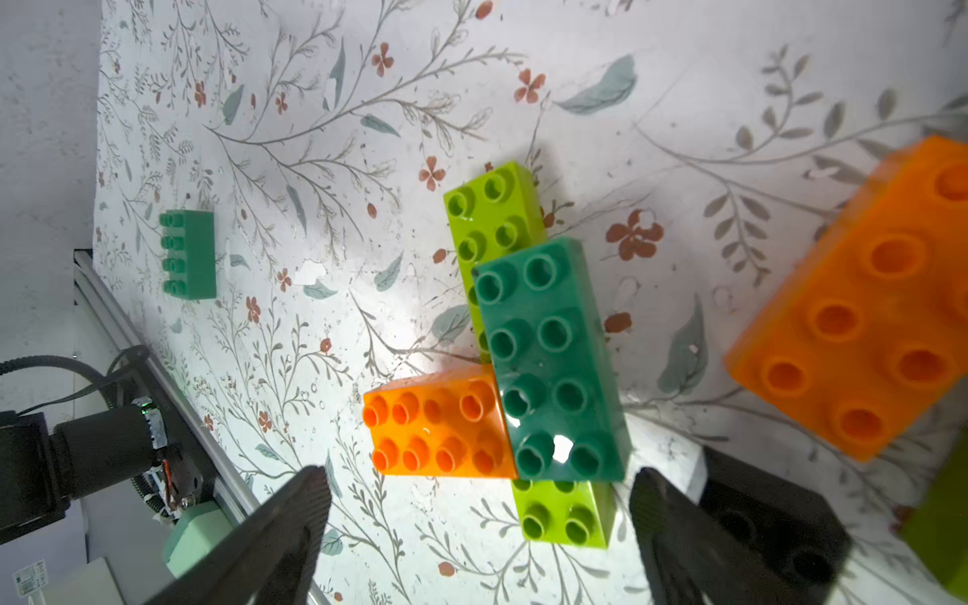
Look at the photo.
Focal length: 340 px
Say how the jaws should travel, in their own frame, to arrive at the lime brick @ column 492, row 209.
0.3 cm right / 5.9 cm up / 6.1 cm forward

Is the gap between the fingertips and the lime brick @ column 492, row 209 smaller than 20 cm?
Yes

